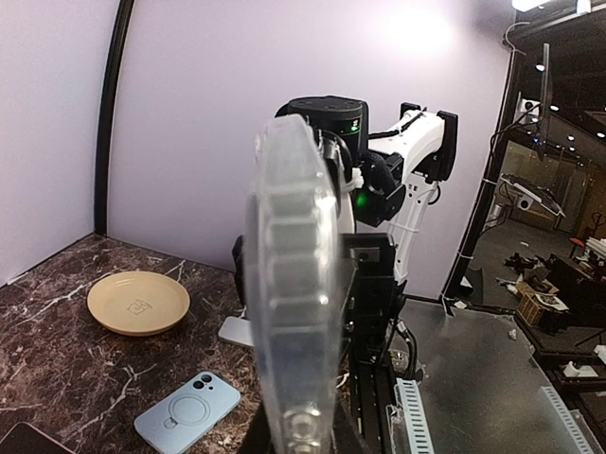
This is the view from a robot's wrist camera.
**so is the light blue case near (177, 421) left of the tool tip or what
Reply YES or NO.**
YES

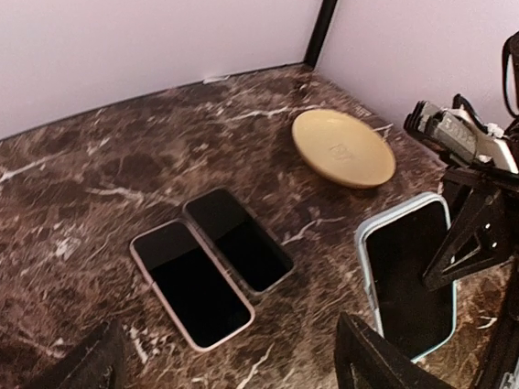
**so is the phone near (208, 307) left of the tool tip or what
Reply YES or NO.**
YES

